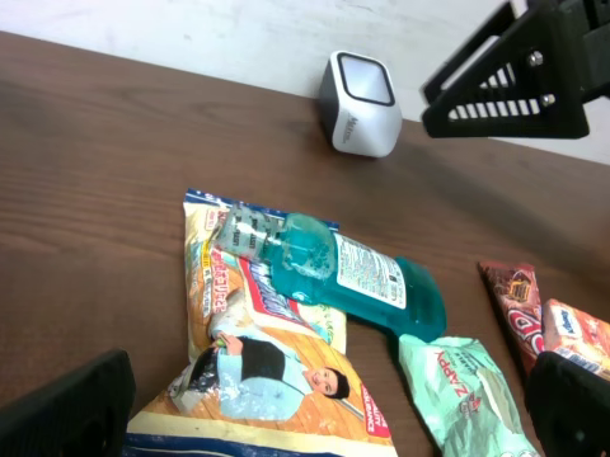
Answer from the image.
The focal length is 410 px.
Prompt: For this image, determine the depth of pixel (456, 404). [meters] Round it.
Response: Around 0.25 meters.

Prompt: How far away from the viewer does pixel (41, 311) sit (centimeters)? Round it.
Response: That's 25 centimeters.

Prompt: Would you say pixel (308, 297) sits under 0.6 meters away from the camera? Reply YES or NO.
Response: YES.

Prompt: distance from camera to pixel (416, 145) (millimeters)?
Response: Pixel (416, 145) sits about 608 millimeters away.

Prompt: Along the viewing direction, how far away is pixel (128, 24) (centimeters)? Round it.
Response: About 52 centimeters from the camera.

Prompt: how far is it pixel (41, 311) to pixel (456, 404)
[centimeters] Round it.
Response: About 26 centimeters.

